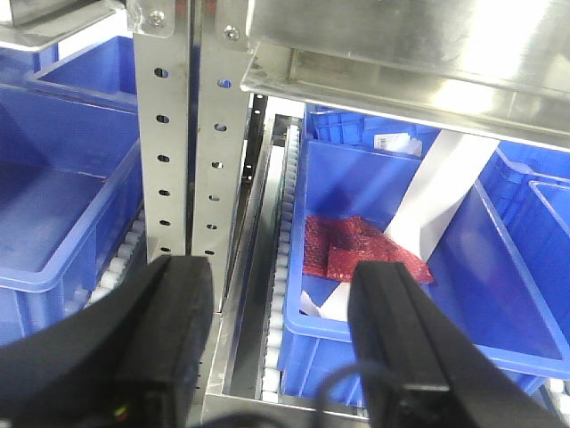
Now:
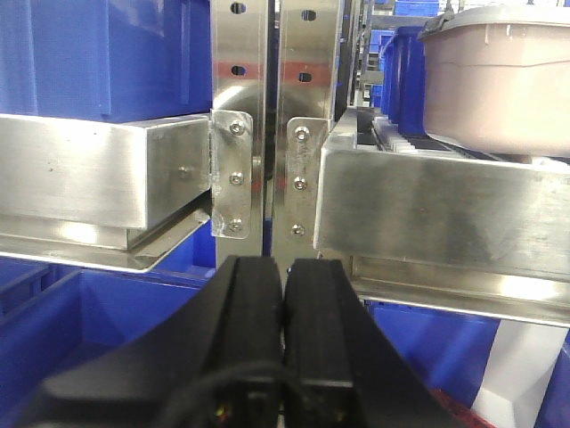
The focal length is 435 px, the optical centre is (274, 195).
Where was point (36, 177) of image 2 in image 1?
out of view
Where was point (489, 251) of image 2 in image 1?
[442, 49]
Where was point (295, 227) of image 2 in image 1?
[228, 29]
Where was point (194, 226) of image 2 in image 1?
[103, 13]
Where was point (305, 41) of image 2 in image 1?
out of view
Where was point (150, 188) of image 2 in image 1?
out of view
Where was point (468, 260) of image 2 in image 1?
[417, 60]
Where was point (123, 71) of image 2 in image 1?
out of view
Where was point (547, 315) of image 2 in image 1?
[482, 128]
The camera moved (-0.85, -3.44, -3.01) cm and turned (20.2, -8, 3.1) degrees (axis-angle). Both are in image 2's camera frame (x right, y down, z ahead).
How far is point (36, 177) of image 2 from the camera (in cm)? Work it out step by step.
Match in image 1: out of view, so can't triangulate
Estimated depth ≈ 29.5 cm
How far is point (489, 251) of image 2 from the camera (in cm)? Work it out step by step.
Match in image 1: (442, 49)
Lens distortion: small
Corrected for the turn = (442, 49) rotated by (-20.2, 8, -3.1) degrees = (500, 193)
Parallax in y = 193 - 251 = -58 px
Pixels from centre = 193 - 195 = -2 px
Depth = (focal length · move down - pixels from centre · move ahead) / parallax = (435 · (-3.44) - (-2) · (-3.01)) / (-58) = (-1496.4 - 6.02) / (-58) = -1502.42 / (-58) = 25.9 cm
